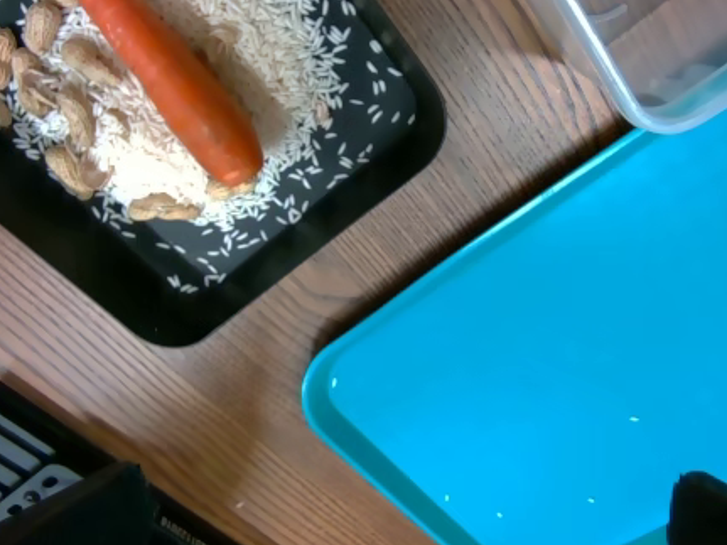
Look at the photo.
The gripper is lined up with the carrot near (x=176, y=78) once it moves 3.8 in left and 2.2 in up.
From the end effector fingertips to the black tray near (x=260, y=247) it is 8.7 in.
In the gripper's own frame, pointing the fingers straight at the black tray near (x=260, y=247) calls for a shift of 3.2 in left and 1.2 in down.
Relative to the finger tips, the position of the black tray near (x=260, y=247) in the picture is higher.
